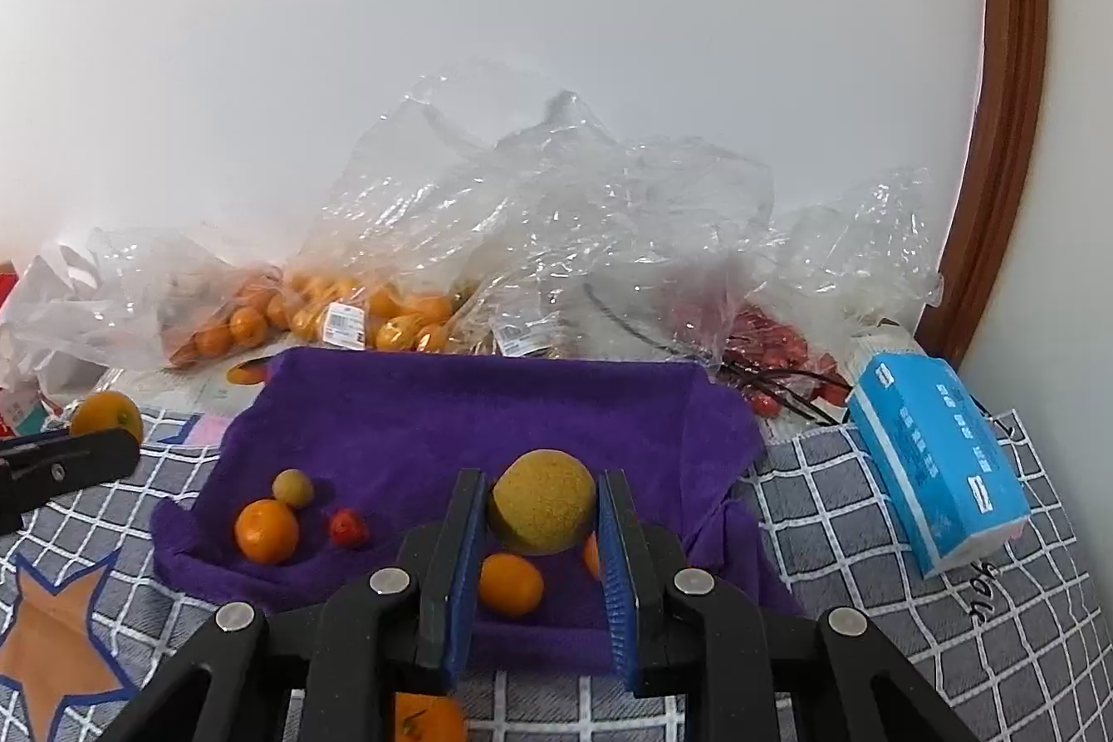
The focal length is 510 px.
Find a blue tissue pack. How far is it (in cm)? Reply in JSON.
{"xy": [953, 488], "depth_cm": 22.6}
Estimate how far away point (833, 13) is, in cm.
33.0
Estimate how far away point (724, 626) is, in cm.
6.4
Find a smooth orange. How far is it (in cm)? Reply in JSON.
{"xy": [266, 530], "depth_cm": 25.8}
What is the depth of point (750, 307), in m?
0.430
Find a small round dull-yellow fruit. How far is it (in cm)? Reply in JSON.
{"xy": [542, 500], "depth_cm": 10.7}
